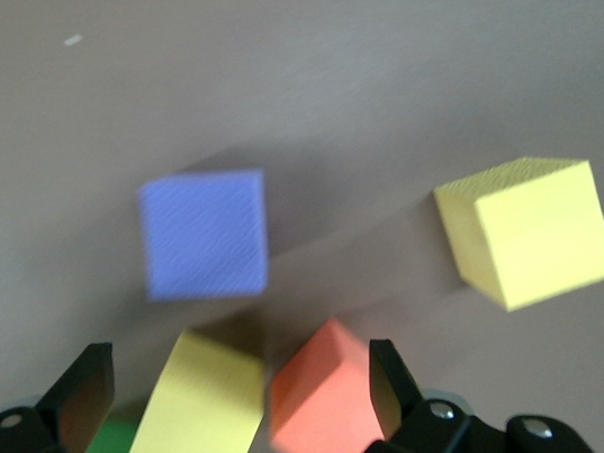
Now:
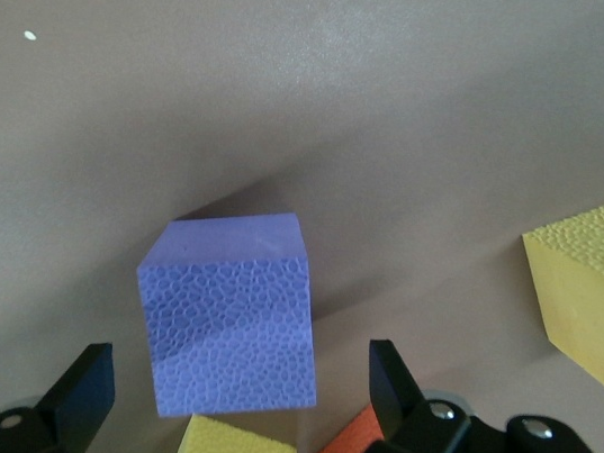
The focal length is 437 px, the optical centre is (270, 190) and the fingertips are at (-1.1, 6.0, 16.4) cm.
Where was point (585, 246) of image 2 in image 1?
[469, 187]
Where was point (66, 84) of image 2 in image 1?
[96, 75]
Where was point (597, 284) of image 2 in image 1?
[467, 208]
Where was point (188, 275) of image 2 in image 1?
[172, 194]
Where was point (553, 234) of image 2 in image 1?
[454, 184]
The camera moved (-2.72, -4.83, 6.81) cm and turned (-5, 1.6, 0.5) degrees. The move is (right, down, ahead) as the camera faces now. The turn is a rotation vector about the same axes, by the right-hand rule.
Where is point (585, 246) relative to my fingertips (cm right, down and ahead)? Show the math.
Match in image 1: (469, 187)
Lens distortion: small
Without the rotation = (469, 187) rotated by (5, -1.6, -0.5) degrees = (455, 147)
Disparity in x = 455 − 585 = -130 px
Pixels from centre = 455 − 270 = 185 px
Depth = (focal length × move right − pixels from centre × move ahead) ÷ disparity = (437 × (-2.72) − 185 × 6.81) ÷ (-130) = (-1188.64 − 1259.85) ÷ (-130) = -2448.49 ÷ (-130) = 18.8 cm
Right of the camera ≈ 13.7 cm
Down from the camera ≈ 2.5 cm
From the fingertips = (right, down, depth) − fingertips = (13.7, 2.5, 18.8) − (-1.1, 6.0, 16.4) = (14.8, -3.5, 2.4) cm
If I closed now, would that point be between the fingertips? no
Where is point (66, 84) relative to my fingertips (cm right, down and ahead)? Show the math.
Match in image 1: (96, 75)
Lens distortion: small
Without the rotation = (96, 75) rotated by (5, -1.6, -0.5) degrees = (75, 33)
Disparity in y = 33 − 84 = -51 px
Pixels from centre = 33 − 190 = -157 px
Depth = (focal length × move down − pixels from centre × move ahead) ÷ disparity = (437 × (-4.83) − (-157) × 6.81) ÷ (-51) = (-2110.71 − (-1069.17)) ÷ (-51) = -1041.54 ÷ (-51) = 20.4 cm
Right of the camera = (x − centre x) × depth ÷ focal length = (66 − 270) × 20.4 ÷ 437 = -9.5 cm
Down from the camera = (y − centre y) × depth ÷ focal length = (84 − 190) × 20.4 ÷ 437 = -4.9 cm
From the fingertips = (right, down, depth) − fingertips = (-9.5, -4.9, 20.4) − (-1.1, 6.0, 16.4) = (-8.4, -10.9, 4.0) cm
If I closed now, would that point be between the fingertips? no
